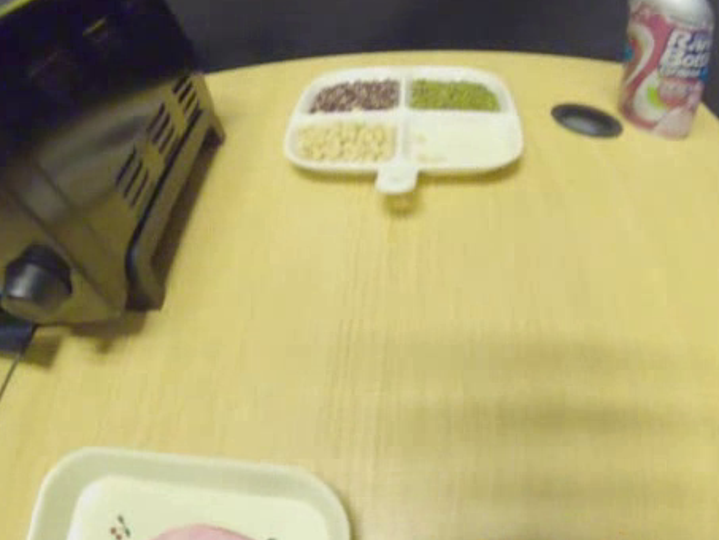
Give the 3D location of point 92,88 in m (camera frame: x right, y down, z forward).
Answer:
(-0.123, -0.112, 0.216)

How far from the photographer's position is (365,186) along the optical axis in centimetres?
31.3

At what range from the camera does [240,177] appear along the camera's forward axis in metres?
0.342

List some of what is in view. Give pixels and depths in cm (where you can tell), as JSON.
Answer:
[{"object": "cream square tray", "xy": [80, 528], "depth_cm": 18.0}, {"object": "round light-wood table", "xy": [572, 413], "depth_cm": 19.4}, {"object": "pink-labelled bottle", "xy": [667, 42]}]

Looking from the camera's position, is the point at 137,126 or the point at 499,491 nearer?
the point at 499,491

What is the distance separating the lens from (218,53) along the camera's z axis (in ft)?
1.849

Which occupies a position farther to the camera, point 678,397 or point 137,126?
point 137,126

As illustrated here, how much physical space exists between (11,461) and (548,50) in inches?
26.53

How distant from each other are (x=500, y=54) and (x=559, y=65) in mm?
56

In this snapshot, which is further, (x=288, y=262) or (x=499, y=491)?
(x=288, y=262)

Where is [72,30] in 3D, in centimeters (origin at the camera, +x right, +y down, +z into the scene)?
(-13.1, -14.8, 20.1)

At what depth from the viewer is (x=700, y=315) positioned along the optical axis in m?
0.221

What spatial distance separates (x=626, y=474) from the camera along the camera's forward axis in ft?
0.565

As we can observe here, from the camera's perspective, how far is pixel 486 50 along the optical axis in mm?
550

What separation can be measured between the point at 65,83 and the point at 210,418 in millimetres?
194

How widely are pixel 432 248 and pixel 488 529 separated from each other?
159 millimetres

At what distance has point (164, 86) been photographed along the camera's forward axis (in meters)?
0.291

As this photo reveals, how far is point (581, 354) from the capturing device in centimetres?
21.3
